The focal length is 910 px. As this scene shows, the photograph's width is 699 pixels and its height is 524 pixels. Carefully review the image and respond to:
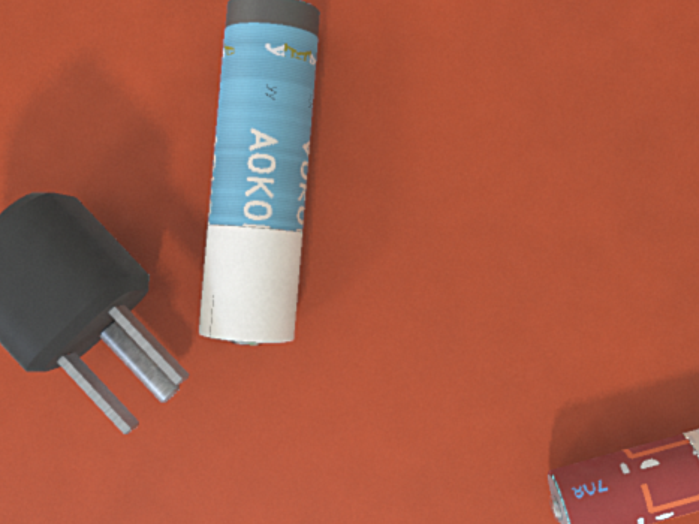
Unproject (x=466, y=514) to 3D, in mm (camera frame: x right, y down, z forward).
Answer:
(23, 50, 186)

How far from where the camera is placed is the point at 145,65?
18.8cm

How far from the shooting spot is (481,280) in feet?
0.609

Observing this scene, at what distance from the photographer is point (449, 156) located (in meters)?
0.186

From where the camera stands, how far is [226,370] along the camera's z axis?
7.37 inches

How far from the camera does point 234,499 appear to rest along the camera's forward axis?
0.615 ft

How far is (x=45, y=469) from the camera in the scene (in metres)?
0.189

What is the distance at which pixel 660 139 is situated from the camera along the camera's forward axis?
0.184 meters

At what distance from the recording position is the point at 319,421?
0.613 ft

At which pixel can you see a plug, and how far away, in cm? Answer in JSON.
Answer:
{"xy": [63, 297], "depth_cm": 16.0}

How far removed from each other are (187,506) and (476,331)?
68 mm

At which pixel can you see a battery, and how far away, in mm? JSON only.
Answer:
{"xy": [259, 169], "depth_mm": 169}

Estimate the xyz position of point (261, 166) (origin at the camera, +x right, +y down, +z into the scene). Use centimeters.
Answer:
(-1.6, -1.8, 16.9)
